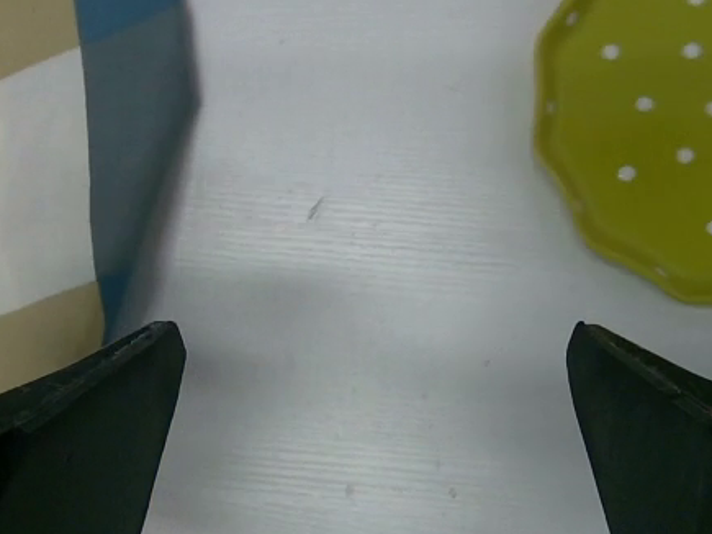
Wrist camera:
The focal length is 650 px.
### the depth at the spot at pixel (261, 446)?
By my estimate, the spot at pixel (261, 446) is 13.5 inches from the camera.

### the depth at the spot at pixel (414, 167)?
By my estimate, the spot at pixel (414, 167) is 13.1 inches from the camera.

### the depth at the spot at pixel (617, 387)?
By my estimate, the spot at pixel (617, 387) is 4.6 inches from the camera.

